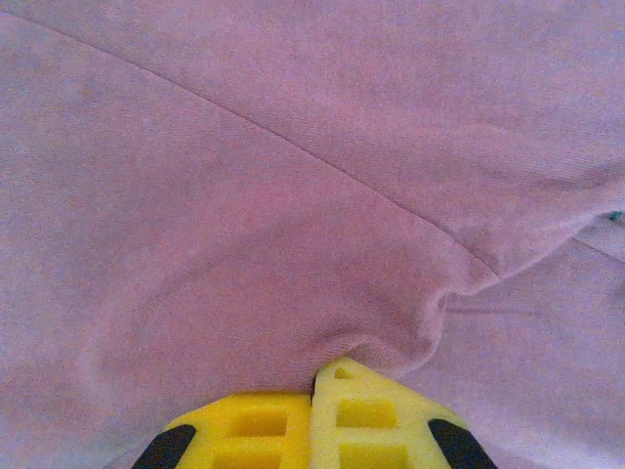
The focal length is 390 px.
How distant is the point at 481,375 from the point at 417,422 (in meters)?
0.06

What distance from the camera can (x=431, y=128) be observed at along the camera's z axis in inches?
4.06

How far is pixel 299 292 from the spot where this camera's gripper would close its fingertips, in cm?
2.1

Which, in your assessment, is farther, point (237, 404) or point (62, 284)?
point (62, 284)

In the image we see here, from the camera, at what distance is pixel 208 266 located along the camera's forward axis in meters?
0.10

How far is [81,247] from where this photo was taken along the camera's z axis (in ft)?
0.35

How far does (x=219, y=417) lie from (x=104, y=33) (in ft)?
0.33

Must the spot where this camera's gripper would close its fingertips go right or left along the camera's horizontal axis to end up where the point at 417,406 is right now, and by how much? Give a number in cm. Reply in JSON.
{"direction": "right", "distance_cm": 1.8}

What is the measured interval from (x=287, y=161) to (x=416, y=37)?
4.7 centimetres

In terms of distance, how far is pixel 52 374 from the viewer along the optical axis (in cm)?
10.3

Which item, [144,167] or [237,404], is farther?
[144,167]

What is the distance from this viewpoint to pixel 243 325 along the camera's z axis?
0.10 metres

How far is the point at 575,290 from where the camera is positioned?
4.38 inches

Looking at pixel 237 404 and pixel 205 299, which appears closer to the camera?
pixel 237 404

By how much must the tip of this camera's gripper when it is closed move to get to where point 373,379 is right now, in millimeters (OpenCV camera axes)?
(12, -5, -14)

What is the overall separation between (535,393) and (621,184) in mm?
63

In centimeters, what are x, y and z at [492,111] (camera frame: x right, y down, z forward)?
(5.0, -3.4, 10.4)

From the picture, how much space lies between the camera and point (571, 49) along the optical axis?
0.330 feet

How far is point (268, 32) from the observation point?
0.10m

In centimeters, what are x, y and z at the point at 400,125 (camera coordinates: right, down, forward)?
(2.5, -2.9, 10.3)

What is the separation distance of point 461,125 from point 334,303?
59 millimetres

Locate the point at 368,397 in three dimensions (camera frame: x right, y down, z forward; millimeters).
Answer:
(11, 30, 72)

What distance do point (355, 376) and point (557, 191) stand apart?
74 millimetres

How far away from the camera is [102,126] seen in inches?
4.10

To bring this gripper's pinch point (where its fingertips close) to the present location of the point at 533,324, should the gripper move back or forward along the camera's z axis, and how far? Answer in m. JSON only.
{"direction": "forward", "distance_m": 0.020}
